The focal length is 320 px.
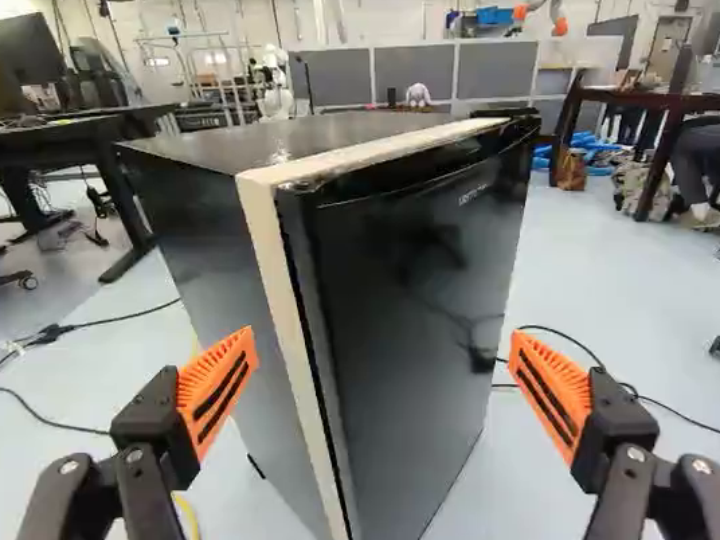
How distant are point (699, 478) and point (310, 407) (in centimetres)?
32.4

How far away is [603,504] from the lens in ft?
0.281

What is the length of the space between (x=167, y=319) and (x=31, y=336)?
0.535 metres

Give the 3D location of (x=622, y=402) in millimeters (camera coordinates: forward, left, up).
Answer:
(110, -96, -49)

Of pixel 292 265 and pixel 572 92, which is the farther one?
pixel 572 92

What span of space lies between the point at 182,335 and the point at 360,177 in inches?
52.88

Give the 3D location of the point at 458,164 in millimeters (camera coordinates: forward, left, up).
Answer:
(343, -108, 115)

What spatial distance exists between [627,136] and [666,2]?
4229mm

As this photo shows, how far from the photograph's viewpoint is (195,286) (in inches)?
18.79

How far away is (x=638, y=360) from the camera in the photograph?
1.053 meters

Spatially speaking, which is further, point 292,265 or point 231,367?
point 292,265

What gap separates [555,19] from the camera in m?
3.168

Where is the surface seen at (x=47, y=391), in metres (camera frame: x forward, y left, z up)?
(1.124, 1.041, -0.406)

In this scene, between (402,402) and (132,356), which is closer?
(402,402)

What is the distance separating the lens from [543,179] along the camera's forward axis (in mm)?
3029

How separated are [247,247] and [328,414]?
18.8 cm

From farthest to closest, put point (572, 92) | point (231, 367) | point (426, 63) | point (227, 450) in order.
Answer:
point (426, 63), point (572, 92), point (227, 450), point (231, 367)

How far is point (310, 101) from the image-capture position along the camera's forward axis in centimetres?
310.6

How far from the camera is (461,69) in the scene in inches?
128.55

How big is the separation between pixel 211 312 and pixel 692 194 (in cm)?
257.0

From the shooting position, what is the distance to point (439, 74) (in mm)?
3278

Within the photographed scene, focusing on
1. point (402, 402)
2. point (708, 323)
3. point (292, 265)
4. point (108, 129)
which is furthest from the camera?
point (108, 129)

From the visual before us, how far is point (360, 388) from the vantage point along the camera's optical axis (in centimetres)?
32.6
